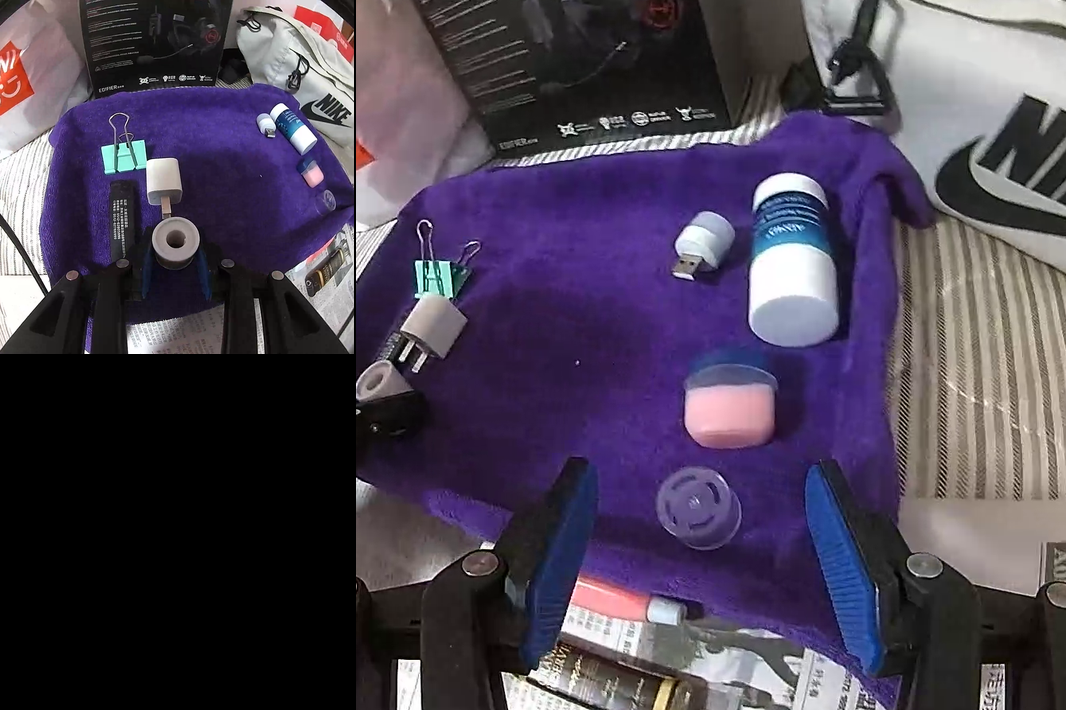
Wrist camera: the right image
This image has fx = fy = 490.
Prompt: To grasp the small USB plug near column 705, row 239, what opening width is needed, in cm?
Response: 2.4

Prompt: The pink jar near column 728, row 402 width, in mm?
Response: 35

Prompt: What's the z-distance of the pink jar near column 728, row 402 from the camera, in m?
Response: 0.177

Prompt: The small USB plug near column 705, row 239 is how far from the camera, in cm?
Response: 22.5

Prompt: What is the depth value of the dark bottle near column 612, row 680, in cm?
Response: 14.1

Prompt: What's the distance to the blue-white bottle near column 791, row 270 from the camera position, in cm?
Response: 18.3

